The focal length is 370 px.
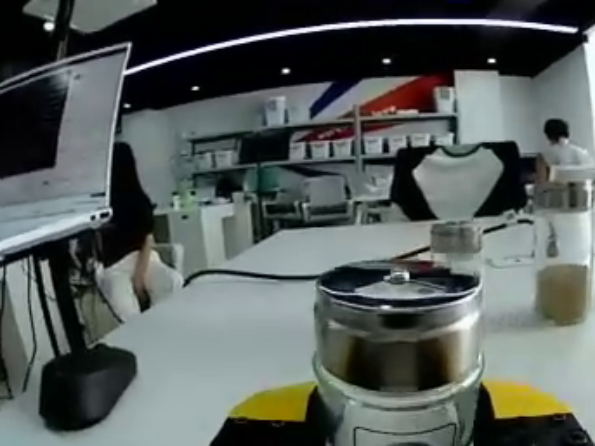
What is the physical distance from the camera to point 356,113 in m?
4.853

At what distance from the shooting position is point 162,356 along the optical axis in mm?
290

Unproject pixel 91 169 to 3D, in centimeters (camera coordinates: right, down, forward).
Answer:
(-28.3, -6.8, 43.0)

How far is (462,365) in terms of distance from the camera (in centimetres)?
7.4

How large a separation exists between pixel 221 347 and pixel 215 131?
5.502 metres

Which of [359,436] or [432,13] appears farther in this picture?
[432,13]

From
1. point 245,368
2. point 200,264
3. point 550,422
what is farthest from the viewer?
point 200,264

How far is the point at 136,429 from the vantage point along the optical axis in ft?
0.603

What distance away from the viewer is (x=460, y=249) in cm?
26.5

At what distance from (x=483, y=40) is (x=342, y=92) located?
2146 millimetres

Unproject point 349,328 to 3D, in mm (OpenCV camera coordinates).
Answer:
(11, 23, 77)

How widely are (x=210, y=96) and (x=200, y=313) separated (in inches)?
224.06

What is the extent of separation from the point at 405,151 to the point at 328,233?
50.9 cm

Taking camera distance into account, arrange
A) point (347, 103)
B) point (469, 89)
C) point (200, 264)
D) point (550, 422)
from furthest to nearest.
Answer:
point (347, 103), point (469, 89), point (200, 264), point (550, 422)

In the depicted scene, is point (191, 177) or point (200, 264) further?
point (191, 177)

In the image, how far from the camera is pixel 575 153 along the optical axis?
6.588 ft

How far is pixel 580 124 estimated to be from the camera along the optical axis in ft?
10.779

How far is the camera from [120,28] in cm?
342.8

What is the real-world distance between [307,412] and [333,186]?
456.4 cm

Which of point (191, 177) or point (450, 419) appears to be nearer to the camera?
point (450, 419)

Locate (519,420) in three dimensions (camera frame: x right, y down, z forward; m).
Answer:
(0.051, 0.050, 0.068)

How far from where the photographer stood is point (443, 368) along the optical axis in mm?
72

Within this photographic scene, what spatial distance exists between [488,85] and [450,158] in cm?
421.9
